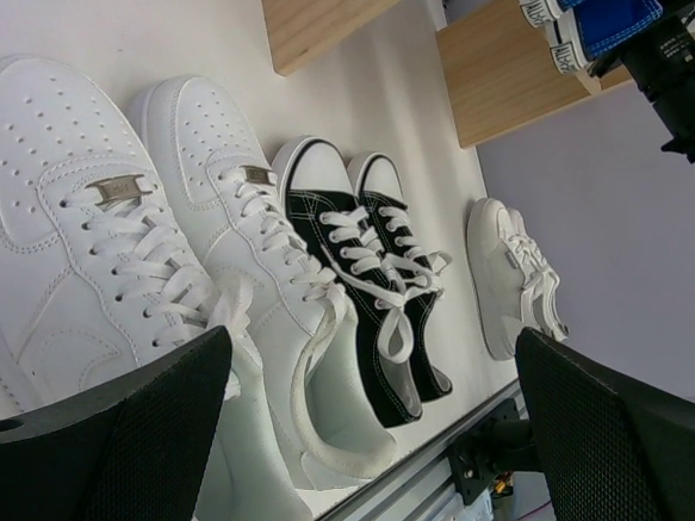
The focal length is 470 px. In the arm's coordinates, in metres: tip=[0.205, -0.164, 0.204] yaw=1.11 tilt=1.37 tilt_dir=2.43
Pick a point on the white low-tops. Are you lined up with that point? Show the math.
White low-tops: at (178, 265)
Spot straight below the gripper: (105, 389)
Gap right in the image ~ -0.016 m (measured parallel to the ground, though from here the point appears right of the landing spot)
Gap up in the image ~ 0.047 m
Image right, in the arm's axes = (cos(yaw), sin(yaw)) = (cos(1.11), sin(1.11)) = (0.445, 0.896)
Image up, in the arm's axes = (-sin(yaw), cos(yaw)) = (-0.896, 0.445)
Move = gap right * image right + gap up * image up = -0.016 * (0.445, 0.896) + 0.047 * (-0.896, 0.445) = (-0.049, 0.007) m
New position = tip + move = (0.205, -0.164) + (-0.049, 0.007) = (0.156, -0.157) m
Length of the move = sqrt((-0.049)**2 + 0.007**2) = 0.049 m
Lined up (within 0.02 m)? 0.049 >= 0.02, so no
